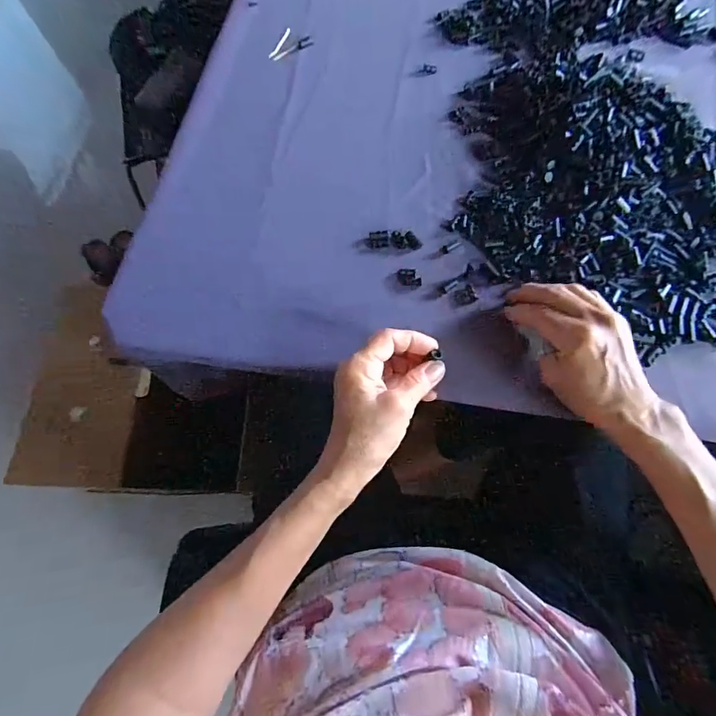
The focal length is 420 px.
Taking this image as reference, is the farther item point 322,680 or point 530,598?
point 530,598

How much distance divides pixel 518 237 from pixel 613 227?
0.086 metres

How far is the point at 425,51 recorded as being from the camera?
1.688 feet

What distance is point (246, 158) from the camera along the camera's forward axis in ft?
1.509

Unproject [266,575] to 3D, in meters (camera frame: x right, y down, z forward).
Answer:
(-0.061, 0.146, 0.284)

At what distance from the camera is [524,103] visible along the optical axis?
17.43 inches

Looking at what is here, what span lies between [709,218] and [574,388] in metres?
0.243

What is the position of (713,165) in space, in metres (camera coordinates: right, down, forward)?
(0.350, -0.189, 0.416)

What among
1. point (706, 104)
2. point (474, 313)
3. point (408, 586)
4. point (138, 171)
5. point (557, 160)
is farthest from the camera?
point (138, 171)

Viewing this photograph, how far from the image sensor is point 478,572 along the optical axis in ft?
1.238

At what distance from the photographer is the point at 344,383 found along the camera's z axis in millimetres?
297

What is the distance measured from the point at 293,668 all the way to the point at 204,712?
0.059 m

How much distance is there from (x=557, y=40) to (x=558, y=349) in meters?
0.415

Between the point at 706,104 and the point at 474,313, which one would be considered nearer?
the point at 474,313

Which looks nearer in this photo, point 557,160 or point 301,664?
point 301,664

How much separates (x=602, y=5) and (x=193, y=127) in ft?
1.631

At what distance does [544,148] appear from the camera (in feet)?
1.382

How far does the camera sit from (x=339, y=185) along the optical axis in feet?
1.473

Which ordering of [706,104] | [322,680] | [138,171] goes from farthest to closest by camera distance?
[138,171] > [706,104] > [322,680]

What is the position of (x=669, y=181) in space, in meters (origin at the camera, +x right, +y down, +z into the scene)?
(0.302, -0.171, 0.411)

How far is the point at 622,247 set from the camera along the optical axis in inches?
15.13

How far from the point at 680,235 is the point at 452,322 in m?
0.231

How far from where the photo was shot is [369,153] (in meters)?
0.466
